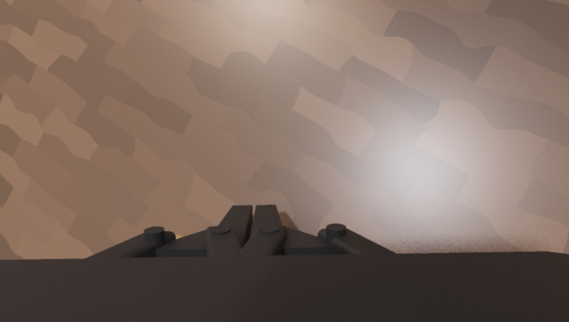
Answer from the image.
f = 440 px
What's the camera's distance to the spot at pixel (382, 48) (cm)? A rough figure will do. about 14 cm
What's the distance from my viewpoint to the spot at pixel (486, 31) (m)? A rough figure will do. about 0.13 m
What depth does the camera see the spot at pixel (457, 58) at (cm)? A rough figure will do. about 13 cm
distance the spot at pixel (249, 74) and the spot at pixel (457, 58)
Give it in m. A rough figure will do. about 0.06 m
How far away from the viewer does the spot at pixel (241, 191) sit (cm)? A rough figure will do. about 14 cm
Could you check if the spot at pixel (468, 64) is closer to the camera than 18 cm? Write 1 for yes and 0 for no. 1
